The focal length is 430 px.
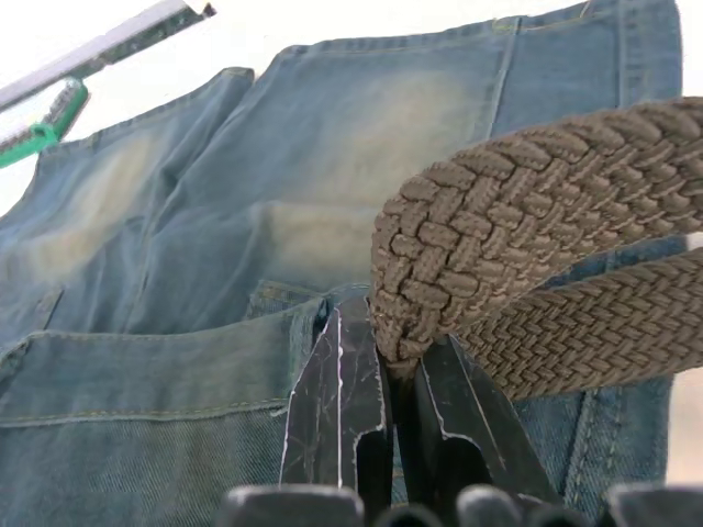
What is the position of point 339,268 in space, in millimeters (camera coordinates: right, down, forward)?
(-6, 3, 203)

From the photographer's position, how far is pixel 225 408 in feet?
0.597

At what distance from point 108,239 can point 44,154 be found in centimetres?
25.0

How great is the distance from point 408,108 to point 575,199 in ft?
0.679

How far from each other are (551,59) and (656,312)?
168mm

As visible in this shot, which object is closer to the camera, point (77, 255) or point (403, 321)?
point (403, 321)

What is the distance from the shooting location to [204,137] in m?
0.328

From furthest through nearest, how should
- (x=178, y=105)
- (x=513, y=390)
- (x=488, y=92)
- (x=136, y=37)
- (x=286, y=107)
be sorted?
1. (x=136, y=37)
2. (x=178, y=105)
3. (x=286, y=107)
4. (x=488, y=92)
5. (x=513, y=390)

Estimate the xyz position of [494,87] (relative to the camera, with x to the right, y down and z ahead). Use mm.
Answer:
(78, -97, 238)

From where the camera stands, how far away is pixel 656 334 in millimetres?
120

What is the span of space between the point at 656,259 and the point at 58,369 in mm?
291

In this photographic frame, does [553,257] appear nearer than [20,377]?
Yes

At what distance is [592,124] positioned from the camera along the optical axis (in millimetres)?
68

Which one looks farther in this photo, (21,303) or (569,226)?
(21,303)

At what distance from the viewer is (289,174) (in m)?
0.263

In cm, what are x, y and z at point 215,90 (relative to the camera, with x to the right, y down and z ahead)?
(-11.9, -14.7, 36.8)

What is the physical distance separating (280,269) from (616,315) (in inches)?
5.80

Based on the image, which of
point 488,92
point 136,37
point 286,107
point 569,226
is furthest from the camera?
point 136,37

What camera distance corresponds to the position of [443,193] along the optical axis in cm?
7.0

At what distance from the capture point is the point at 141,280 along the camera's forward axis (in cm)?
26.2

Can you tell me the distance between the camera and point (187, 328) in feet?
0.730

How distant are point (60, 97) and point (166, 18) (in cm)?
24.6

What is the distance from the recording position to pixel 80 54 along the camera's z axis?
0.719 metres
